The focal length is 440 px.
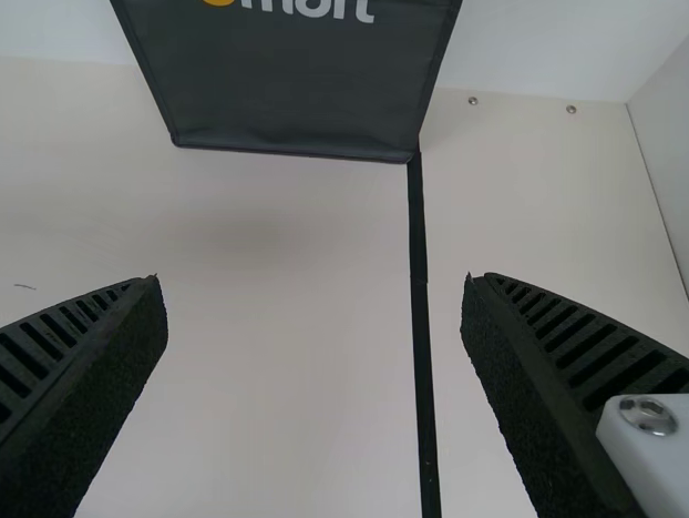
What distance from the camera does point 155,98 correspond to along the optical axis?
46.7cm

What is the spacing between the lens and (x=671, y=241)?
0.52m

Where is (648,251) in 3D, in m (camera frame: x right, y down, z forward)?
(0.362, -0.009, 0.512)

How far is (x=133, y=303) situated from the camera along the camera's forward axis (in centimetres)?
9.8

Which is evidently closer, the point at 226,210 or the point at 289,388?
the point at 289,388

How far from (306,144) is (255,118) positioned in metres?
0.07

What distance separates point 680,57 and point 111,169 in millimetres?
699

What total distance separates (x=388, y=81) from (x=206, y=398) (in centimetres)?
35.5

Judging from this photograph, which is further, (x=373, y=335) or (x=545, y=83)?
(x=545, y=83)

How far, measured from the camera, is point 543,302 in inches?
3.76

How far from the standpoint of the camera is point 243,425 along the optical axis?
402 millimetres

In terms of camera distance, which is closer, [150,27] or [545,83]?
[150,27]

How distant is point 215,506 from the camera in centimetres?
37.3

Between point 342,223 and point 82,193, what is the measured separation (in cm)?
30.0

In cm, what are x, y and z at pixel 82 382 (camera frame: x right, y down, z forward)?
(-4.6, 2.2, 7.6)

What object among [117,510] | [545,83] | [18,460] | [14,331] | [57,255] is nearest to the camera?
[18,460]

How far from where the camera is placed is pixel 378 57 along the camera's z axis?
40.6 centimetres

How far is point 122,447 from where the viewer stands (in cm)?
38.7

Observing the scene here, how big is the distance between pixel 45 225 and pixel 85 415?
0.49 meters

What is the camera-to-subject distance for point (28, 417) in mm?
67

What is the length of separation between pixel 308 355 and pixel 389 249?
0.15 m

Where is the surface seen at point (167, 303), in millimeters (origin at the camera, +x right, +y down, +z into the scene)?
(-182, 46, 447)

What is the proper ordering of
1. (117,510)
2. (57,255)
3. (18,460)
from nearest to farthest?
1. (18,460)
2. (117,510)
3. (57,255)
